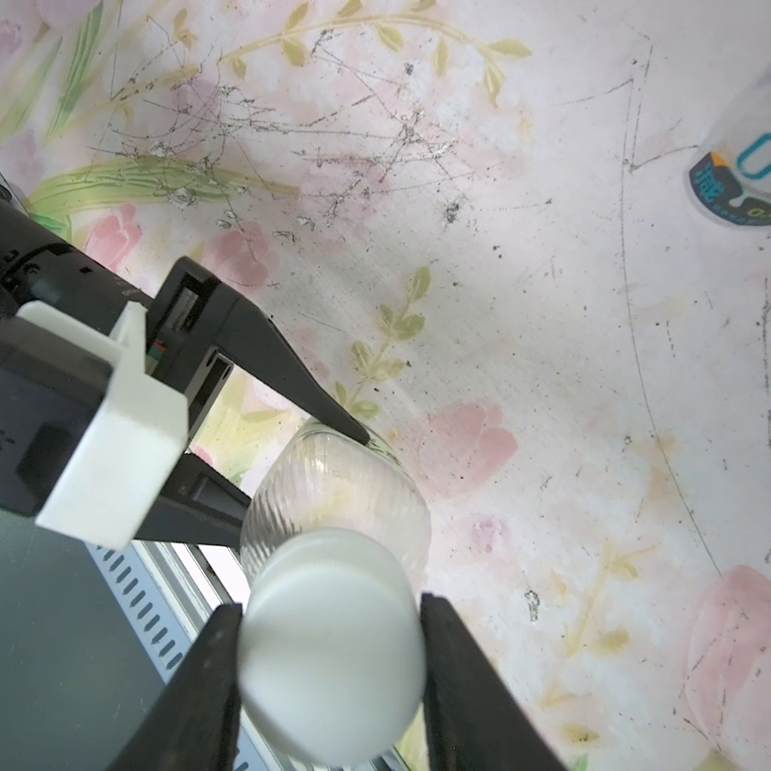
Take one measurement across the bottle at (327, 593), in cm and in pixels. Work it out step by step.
Actual size ≈ 3.3 cm
Opposite edges: (250, 592), (416, 596)
Apparent size = √((416 - 250)² + (596 - 592)²) = 166 px
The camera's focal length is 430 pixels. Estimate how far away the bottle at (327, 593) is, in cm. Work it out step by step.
Distance from the camera = focal length × actual size / apparent size = 430 × 3.3 / 166 = 8.5 cm
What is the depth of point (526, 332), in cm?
29.2
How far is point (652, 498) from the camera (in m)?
0.266
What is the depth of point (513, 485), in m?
0.289
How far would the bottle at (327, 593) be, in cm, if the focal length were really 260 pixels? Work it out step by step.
Distance from the camera = focal length × actual size / apparent size = 260 × 3.3 / 166 = 5.2 cm
